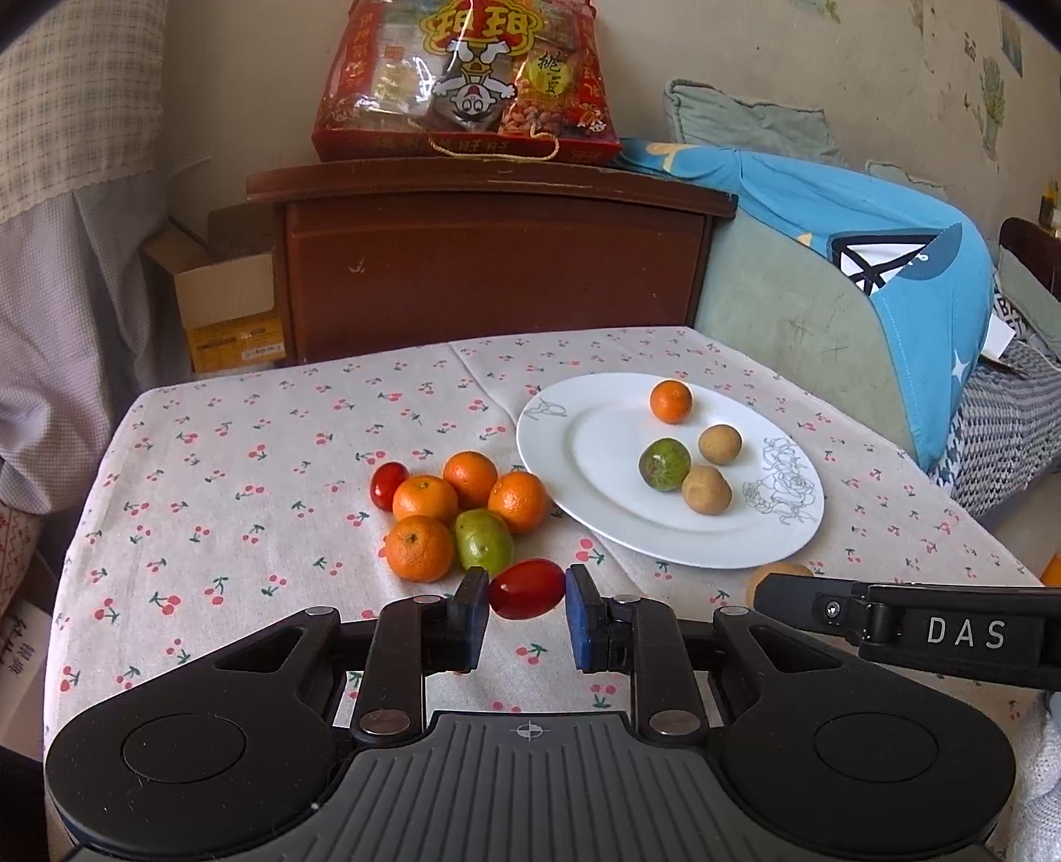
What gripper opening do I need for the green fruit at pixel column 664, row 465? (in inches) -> Somewhere near 1.1 in.
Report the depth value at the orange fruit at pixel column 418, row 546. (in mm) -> That's 206 mm.
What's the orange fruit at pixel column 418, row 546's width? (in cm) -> I'd put it at 3.1 cm.
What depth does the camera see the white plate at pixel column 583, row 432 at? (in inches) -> Close to 12.8 in.
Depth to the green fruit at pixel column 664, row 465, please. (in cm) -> Approximately 26.9 cm.
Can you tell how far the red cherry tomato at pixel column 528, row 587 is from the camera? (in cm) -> Somewhere near 13.9 cm.
